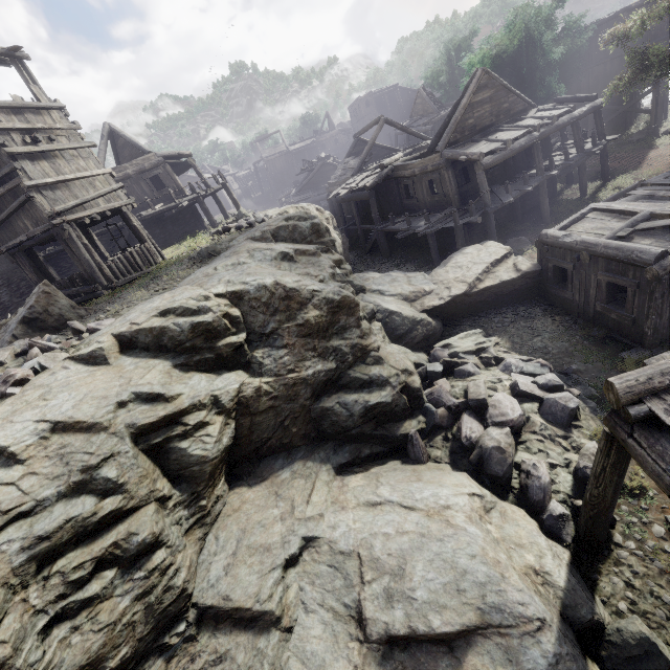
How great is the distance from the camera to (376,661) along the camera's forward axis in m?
5.38

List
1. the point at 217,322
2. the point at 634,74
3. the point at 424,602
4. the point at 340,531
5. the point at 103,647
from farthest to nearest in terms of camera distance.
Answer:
the point at 634,74 > the point at 217,322 > the point at 340,531 > the point at 424,602 > the point at 103,647

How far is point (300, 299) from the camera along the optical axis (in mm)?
8617

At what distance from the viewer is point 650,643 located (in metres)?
5.11

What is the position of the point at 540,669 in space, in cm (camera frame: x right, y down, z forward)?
(284, 463, 463)

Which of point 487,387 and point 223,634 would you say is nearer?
point 223,634

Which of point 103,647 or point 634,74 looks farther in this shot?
point 634,74

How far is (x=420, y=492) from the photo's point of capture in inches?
291

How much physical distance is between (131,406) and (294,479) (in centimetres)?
395

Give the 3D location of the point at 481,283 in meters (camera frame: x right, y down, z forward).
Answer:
(6.08, -2.16, 13.95)

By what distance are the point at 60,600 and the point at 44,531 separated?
3.15 ft

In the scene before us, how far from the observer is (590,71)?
96.5 feet

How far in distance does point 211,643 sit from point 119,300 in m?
9.57

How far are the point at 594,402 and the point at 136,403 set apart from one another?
1147 cm

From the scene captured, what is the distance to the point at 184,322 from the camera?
745 centimetres

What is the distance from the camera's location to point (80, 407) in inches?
226

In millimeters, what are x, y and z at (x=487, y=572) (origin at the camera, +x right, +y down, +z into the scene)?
(2503, 3896, 5504)

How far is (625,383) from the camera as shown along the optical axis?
452 cm

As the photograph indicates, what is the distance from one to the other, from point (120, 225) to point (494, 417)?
70.4 ft

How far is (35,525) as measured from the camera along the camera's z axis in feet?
15.3

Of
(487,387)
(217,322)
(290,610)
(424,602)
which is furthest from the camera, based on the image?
(487,387)

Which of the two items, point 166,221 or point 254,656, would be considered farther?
point 166,221

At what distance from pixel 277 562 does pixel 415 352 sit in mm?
8666
